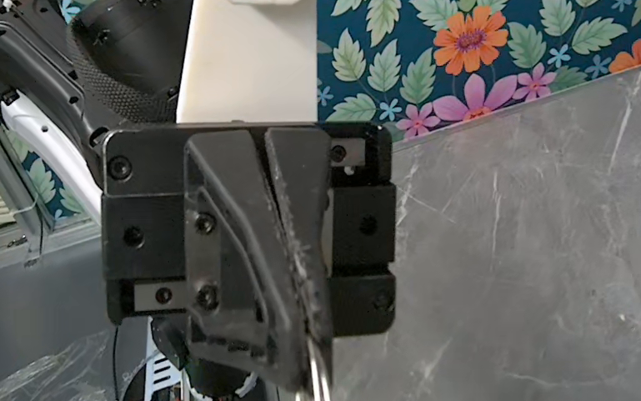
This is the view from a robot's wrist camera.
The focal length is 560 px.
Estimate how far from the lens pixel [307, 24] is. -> 0.182 m
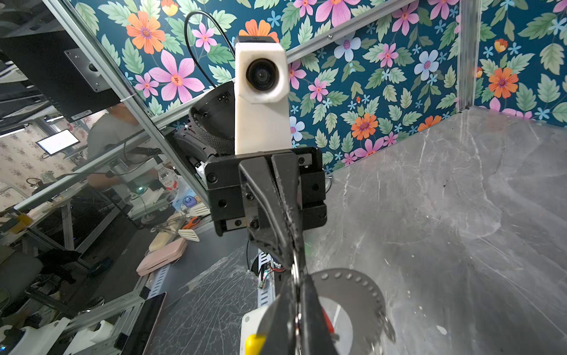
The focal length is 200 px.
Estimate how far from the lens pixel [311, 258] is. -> 0.494 m
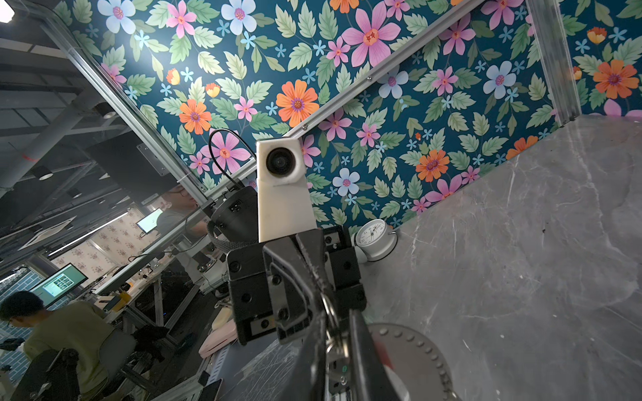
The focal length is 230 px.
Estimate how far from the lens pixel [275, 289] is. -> 0.155 m
